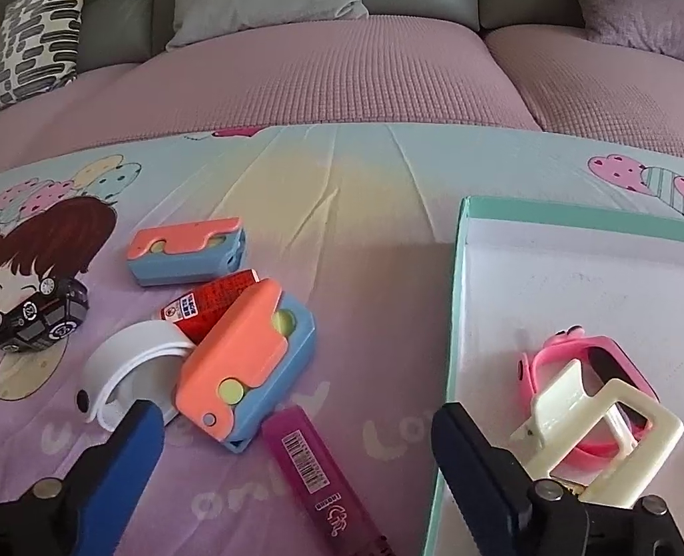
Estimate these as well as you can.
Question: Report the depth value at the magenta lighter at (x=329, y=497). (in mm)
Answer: 132

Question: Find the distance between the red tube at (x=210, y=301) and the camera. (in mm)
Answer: 192

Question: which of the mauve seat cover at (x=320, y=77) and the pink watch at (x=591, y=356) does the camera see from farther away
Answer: mauve seat cover

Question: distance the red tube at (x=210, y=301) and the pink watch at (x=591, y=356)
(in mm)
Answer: 178

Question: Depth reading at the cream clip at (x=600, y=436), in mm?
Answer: 133

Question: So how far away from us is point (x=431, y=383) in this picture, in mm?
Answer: 168

